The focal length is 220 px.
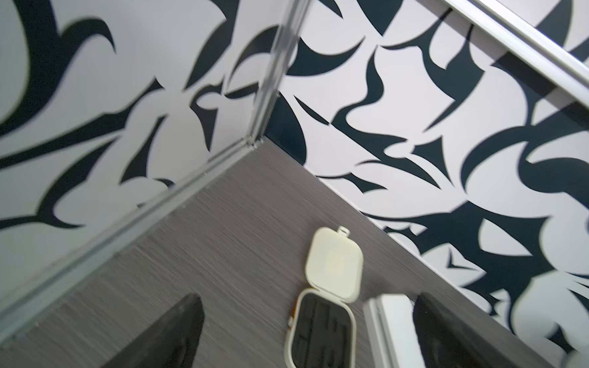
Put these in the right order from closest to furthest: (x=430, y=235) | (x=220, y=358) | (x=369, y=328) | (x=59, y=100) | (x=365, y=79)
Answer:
(x=59, y=100)
(x=220, y=358)
(x=369, y=328)
(x=365, y=79)
(x=430, y=235)

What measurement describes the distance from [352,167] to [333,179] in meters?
0.062

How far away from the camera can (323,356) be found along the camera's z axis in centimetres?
31.4

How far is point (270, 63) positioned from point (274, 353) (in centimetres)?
46.3

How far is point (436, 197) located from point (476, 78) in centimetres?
22.6

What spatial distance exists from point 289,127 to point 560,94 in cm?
46.6

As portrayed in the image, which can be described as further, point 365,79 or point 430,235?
point 430,235

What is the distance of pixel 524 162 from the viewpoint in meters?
0.372

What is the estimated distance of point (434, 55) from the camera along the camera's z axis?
0.354 metres

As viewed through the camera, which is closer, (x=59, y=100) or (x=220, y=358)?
(x=59, y=100)

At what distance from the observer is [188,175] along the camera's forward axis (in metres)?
0.429

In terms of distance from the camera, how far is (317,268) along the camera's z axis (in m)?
0.385

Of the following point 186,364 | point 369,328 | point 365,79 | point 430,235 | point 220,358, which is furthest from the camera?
point 430,235

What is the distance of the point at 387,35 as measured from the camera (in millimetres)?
369

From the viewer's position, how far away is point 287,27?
40.3 cm

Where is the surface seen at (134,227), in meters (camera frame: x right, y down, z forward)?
(-0.235, 0.060, 0.336)

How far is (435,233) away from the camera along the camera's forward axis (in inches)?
20.21

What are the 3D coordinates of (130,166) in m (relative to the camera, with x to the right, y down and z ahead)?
(-0.229, -0.023, 0.320)

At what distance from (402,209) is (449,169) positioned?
135 millimetres

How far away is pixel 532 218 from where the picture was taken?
0.411 meters

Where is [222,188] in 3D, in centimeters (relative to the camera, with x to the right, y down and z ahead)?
(-13.7, 0.8, 43.2)

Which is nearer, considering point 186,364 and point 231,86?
point 186,364

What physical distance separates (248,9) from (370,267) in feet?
1.583
